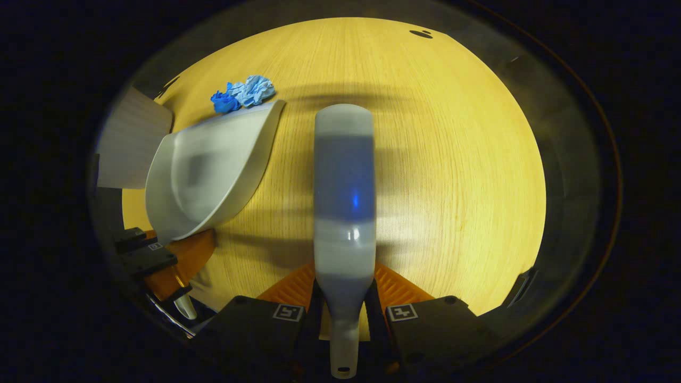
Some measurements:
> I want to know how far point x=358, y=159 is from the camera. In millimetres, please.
around 92 millimetres
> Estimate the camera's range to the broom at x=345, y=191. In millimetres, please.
around 93 millimetres
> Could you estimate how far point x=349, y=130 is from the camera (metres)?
around 0.090 metres
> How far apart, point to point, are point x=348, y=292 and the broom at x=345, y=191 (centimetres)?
around 7.1 centimetres
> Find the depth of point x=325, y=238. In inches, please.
around 3.8 inches
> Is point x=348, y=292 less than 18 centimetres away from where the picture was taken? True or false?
true
